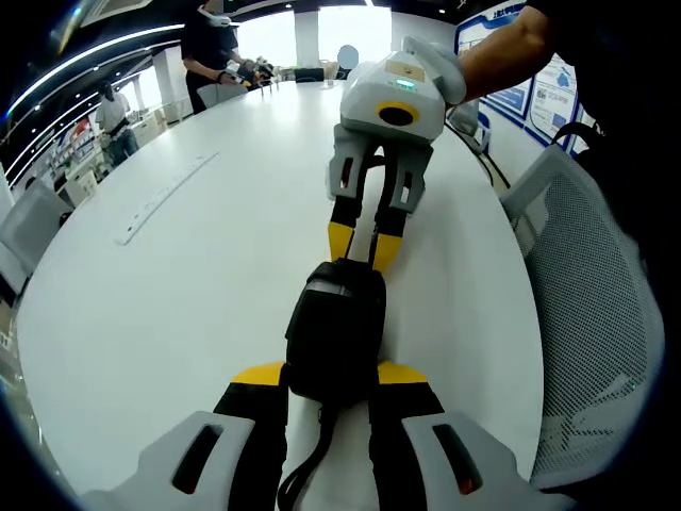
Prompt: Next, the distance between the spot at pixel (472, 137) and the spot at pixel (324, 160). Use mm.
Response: about 2154 millimetres

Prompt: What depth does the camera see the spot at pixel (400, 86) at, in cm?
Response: about 9.9 centimetres

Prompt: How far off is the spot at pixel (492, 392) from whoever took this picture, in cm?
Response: about 14.1 centimetres

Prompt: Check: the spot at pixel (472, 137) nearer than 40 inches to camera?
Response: nope

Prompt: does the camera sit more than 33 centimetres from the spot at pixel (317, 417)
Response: nope

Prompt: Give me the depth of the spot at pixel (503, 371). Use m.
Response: about 0.152 metres

